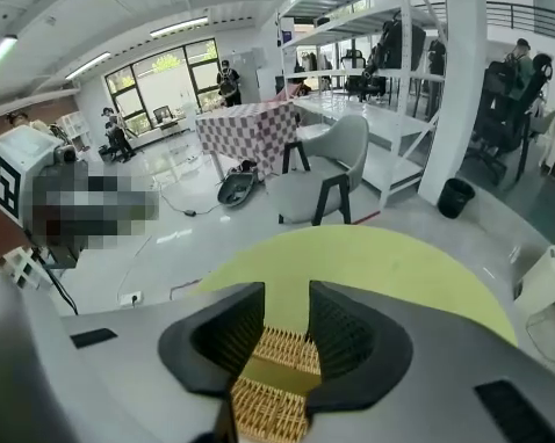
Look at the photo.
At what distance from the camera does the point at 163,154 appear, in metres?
3.297
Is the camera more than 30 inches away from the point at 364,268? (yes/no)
No.
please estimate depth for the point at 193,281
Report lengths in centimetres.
117.8
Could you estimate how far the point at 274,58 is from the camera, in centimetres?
375.0
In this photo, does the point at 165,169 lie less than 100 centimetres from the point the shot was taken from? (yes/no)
No.
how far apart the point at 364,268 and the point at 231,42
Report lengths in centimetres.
584.7
